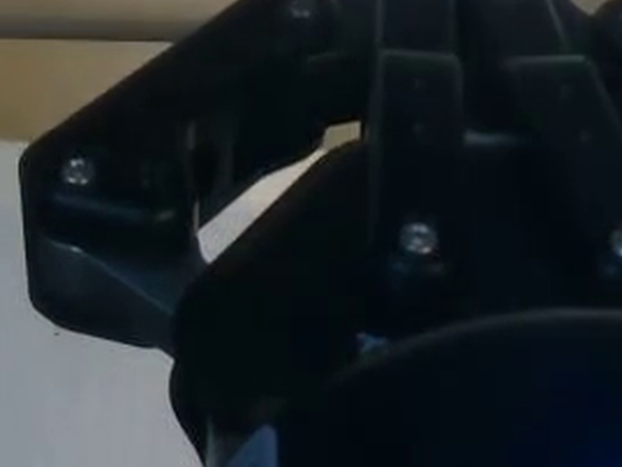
the surface at (112,398) depth estimate (cm): 60.2
the surface at (19,408) observed depth (cm): 60.0
the surface at (17,324) depth value (cm): 58.3
point-to-point distance the surface at (17,324)–the surface at (38,3) (cm): 35.0
the surface at (38,3) depth from viewpoint (cm): 25.1
the surface at (45,15) distance from viewpoint (cm): 25.1
